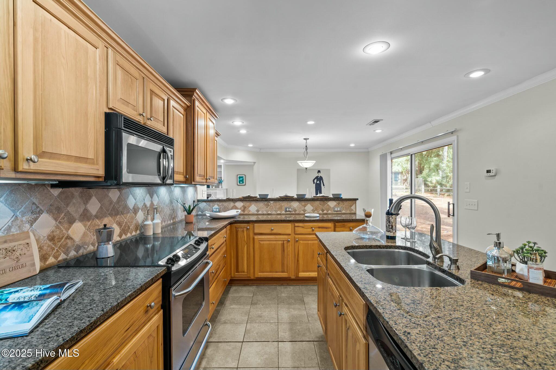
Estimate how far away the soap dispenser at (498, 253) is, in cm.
120.0
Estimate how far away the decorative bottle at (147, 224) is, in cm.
227.9
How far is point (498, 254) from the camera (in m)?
1.155
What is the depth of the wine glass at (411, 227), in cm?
201.0
